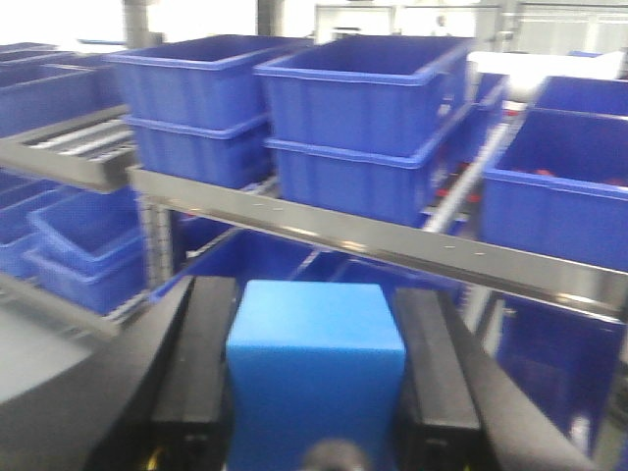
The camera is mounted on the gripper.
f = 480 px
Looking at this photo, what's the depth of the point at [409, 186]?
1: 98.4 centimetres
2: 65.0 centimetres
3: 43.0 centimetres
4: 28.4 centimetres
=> 1
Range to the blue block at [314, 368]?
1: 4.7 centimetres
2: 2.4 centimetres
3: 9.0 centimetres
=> 3
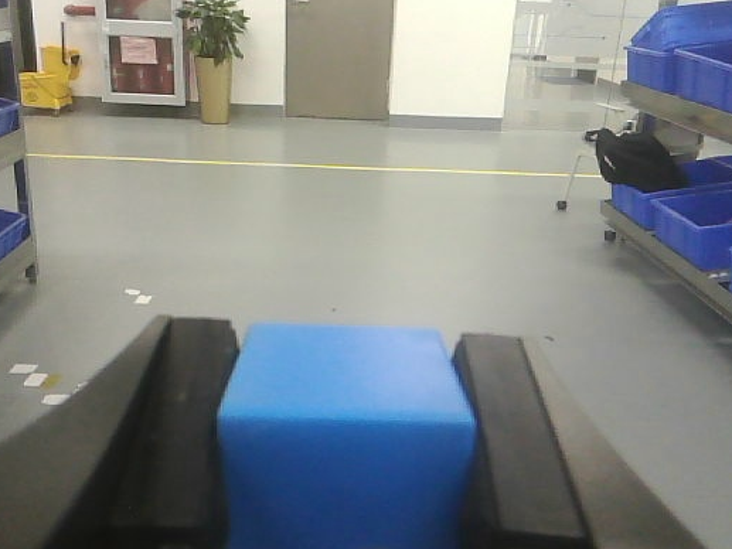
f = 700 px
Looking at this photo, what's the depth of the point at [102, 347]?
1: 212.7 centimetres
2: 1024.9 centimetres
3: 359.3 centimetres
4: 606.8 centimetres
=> 1
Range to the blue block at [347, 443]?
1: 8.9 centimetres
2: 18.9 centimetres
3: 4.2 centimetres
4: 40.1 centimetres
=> 1
